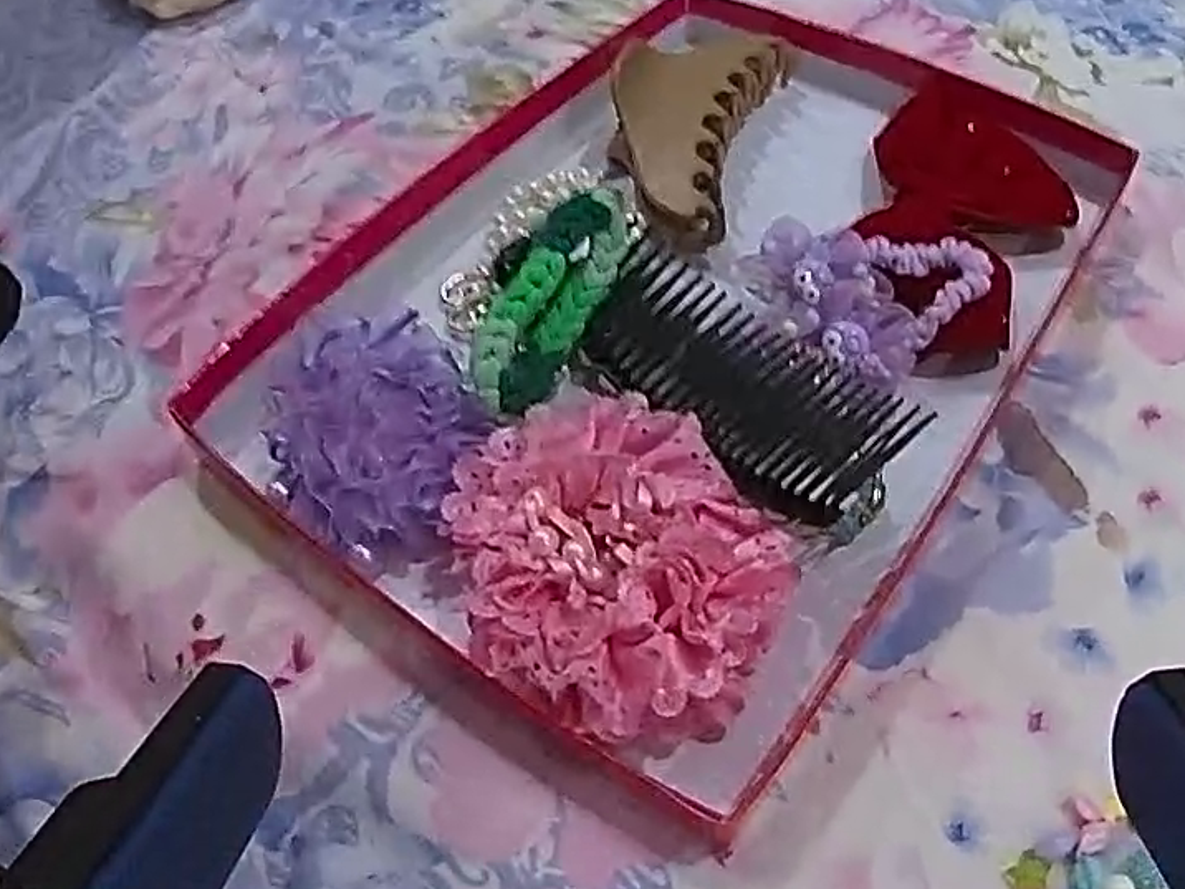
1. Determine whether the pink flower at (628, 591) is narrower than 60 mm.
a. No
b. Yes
a
